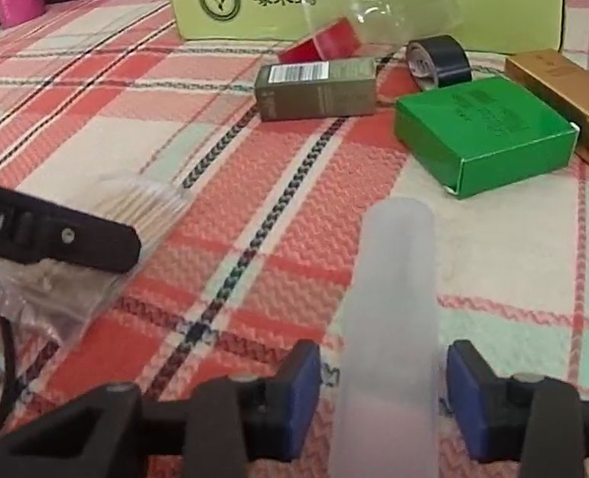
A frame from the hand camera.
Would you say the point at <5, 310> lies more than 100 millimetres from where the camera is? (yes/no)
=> yes
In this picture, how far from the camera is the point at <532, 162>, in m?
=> 0.221 metres
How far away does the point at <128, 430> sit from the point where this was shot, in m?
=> 0.080 metres
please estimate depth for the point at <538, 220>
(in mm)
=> 206 millimetres
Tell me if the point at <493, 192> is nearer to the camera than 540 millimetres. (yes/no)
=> yes
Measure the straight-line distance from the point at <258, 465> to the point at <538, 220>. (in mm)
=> 140 millimetres
